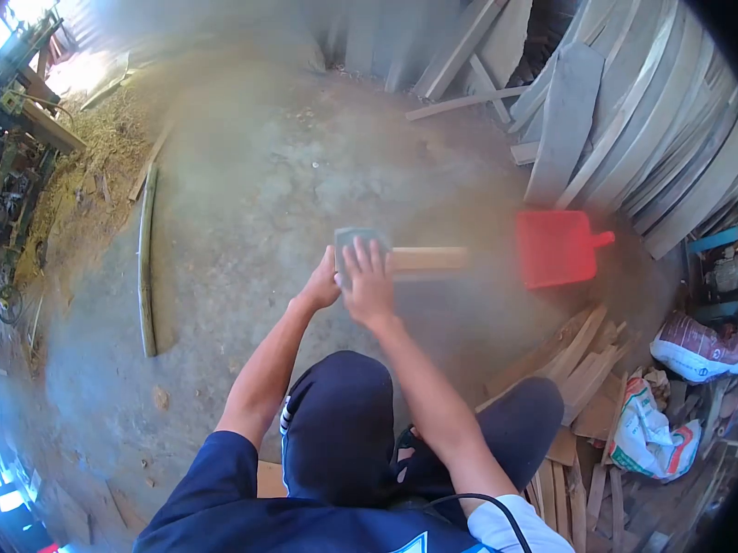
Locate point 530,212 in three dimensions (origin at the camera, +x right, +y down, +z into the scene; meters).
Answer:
(0.538, -0.210, 0.817)

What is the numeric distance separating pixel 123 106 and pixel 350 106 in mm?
1042

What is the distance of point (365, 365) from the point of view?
38.1 cm

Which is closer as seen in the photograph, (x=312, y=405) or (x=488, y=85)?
(x=312, y=405)

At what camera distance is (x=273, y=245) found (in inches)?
29.99

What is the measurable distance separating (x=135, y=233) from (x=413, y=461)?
108.3cm

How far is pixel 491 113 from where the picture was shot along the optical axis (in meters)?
0.943

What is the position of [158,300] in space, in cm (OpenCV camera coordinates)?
(-63.1, 7.1, 68.4)

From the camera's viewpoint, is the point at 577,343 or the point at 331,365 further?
the point at 577,343

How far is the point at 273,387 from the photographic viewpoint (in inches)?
14.96

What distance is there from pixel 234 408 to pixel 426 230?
2.238 feet

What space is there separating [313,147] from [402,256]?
0.446 m

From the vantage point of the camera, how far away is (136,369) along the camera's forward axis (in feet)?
2.084

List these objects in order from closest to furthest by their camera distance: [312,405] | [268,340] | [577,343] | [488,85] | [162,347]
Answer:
[312,405]
[268,340]
[162,347]
[577,343]
[488,85]

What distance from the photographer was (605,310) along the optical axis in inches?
32.09

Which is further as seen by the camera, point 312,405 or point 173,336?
point 173,336

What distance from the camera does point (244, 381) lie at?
0.361m

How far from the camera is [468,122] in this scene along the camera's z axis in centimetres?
91.3

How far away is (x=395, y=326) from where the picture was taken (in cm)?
48.1

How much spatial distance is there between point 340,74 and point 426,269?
78.6 cm

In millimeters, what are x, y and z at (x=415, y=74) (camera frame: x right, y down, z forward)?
(189, -762, 868)

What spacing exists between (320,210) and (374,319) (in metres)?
0.437

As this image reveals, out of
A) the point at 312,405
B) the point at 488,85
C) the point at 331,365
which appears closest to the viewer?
the point at 312,405
